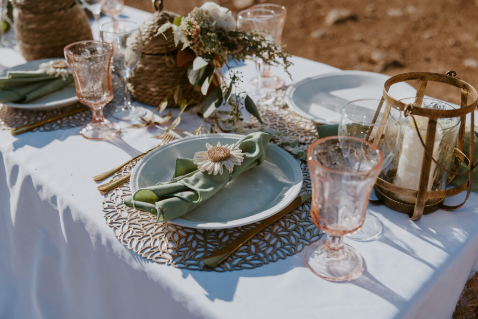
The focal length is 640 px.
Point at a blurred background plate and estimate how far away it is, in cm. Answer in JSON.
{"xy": [339, 93], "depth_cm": 134.1}
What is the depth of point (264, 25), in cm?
127.2
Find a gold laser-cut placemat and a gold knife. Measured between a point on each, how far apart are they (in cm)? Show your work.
Gold laser-cut placemat: at (210, 241), depth: about 92.8 cm
Gold knife: at (251, 233), depth: about 93.2 cm
Difference across the image: about 6.1 cm
Depth difference = 93.2 - 92.8 = 0.4 cm
Straight-line distance = sqrt(difference across the image^2 + depth difference^2) = sqrt(6.1^2 + 0.4^2) = 6.1 cm
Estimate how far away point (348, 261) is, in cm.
88.8
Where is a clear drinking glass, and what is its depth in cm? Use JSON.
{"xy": [340, 202], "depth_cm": 82.6}
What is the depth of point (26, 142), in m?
1.17
